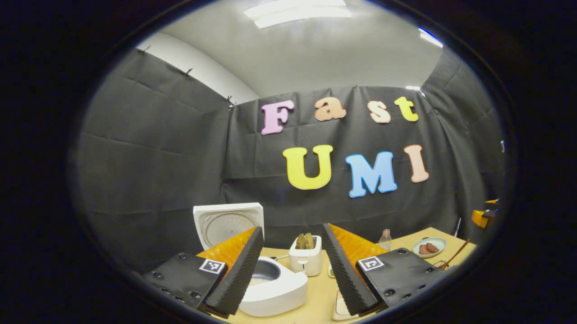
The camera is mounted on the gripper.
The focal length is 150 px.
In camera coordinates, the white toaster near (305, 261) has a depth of 17.8 inches.
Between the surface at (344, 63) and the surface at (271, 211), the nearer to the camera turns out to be the surface at (271, 211).
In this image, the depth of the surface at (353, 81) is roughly 82.2 inches.
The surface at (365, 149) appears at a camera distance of 34.6 inches.
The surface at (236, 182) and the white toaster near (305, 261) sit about 32.7 inches from each other.
